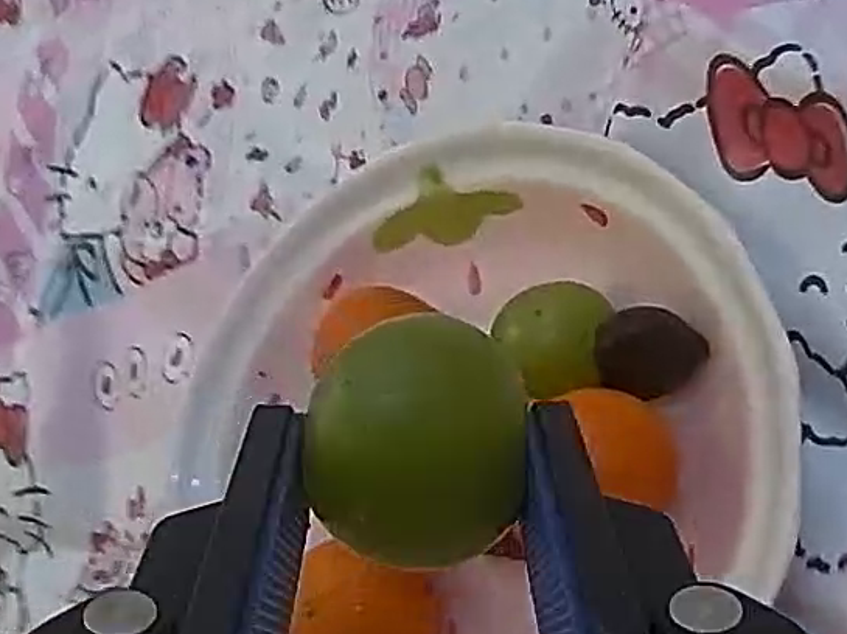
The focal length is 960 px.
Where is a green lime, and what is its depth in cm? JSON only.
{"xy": [420, 415], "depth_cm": 10.8}
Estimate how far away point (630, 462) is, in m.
0.203
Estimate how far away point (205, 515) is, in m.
0.098
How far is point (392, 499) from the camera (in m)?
0.108
